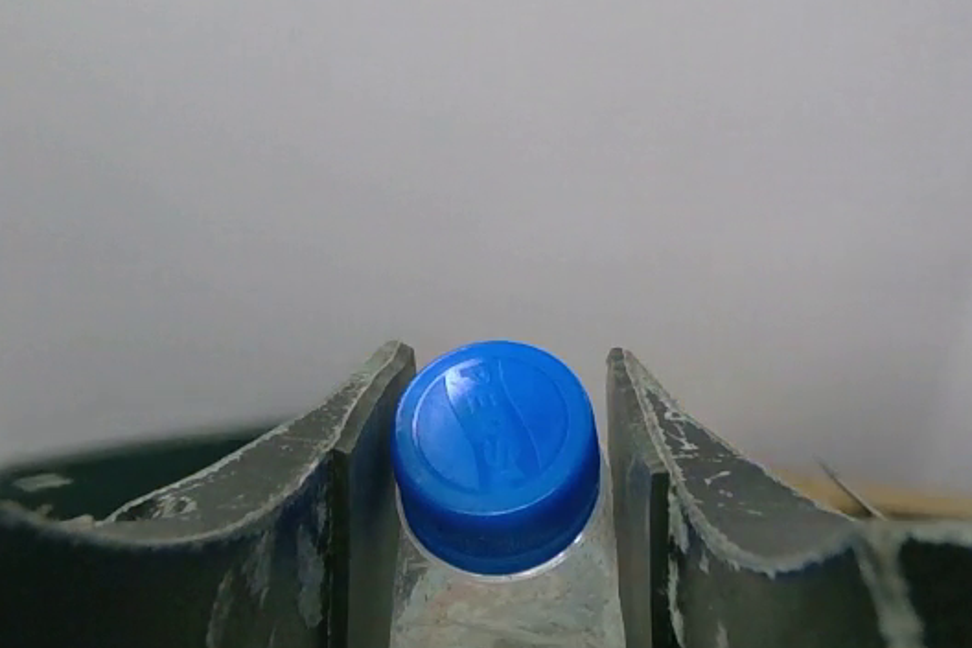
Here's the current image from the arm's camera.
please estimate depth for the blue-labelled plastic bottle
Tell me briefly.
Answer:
Around 0.115 metres.
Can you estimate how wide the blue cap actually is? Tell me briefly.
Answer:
Somewhere near 0.028 metres.
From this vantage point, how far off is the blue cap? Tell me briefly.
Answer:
0.110 metres, roughly.
